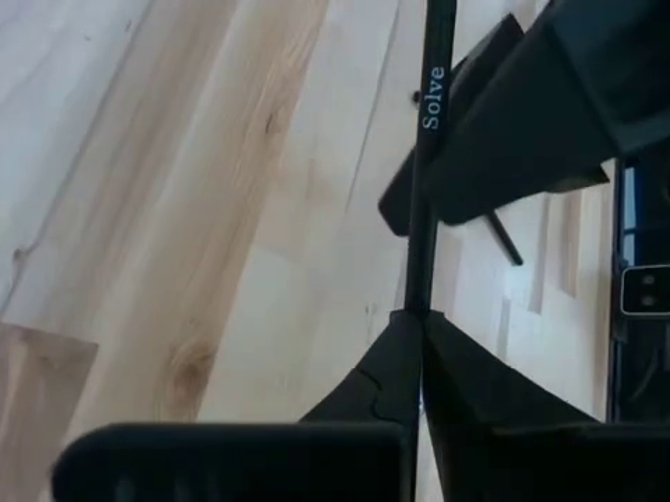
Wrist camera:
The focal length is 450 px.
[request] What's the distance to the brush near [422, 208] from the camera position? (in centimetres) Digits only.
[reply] 9.8
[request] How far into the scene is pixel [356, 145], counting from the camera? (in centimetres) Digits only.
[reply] 25.6
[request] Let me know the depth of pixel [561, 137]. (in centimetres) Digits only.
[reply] 8.1
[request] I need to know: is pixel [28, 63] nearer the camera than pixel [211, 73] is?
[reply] Yes.
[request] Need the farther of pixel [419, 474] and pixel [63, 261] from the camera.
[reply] pixel [419, 474]
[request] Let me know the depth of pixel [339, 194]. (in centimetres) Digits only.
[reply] 24.6
